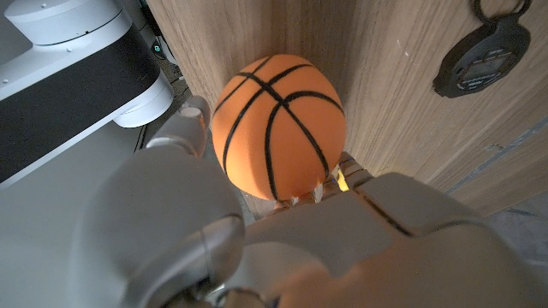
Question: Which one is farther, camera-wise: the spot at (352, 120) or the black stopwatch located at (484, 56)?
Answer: The spot at (352, 120).

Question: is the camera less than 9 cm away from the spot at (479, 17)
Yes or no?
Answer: No.

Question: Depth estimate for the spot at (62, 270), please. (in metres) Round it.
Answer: 0.82 m.

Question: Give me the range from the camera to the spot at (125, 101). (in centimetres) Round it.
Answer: 39 cm.

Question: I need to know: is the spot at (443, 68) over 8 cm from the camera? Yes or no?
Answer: Yes.

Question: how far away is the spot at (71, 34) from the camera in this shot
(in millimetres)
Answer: 301 mm.

